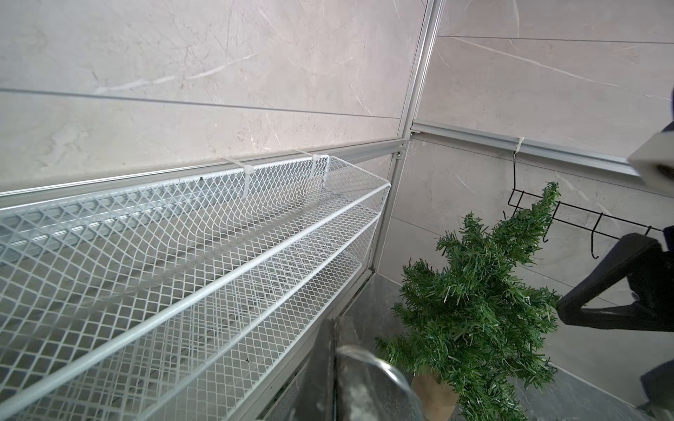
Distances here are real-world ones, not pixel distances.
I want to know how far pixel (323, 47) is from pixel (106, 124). 24.8 cm
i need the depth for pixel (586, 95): 50.6 cm
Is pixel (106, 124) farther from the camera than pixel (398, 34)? no
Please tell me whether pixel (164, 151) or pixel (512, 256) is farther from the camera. pixel (512, 256)
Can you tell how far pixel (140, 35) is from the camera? 15.9 cm
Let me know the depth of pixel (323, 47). 30.9 cm
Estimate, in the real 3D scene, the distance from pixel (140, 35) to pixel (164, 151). 7.5 cm
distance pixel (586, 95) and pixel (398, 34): 42.5 cm
